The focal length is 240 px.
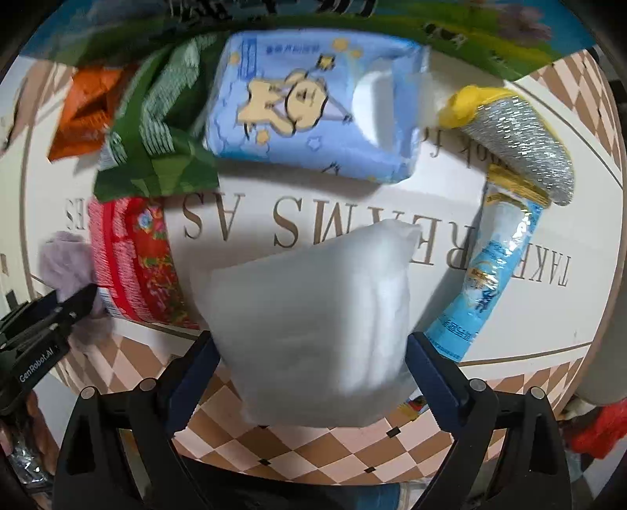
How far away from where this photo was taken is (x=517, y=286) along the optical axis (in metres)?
0.150

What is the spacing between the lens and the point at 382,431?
0.198 metres

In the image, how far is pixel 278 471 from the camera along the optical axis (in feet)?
0.776

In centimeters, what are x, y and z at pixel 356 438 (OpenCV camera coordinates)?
(4.7, 18.0, 20.3)

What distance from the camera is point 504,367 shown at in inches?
6.74

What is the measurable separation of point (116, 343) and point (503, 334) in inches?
15.76

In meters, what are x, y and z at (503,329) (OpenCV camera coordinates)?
(0.172, 0.058, 0.161)

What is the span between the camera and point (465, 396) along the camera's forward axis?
0.066 meters

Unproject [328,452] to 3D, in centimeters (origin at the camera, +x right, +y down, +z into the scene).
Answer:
(2.0, 21.1, 21.4)

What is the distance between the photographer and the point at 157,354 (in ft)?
0.638

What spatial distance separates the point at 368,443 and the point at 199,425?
19.5 centimetres

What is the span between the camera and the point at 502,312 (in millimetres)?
157

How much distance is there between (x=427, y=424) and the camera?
0.193m

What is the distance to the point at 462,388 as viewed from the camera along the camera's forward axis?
0.070m
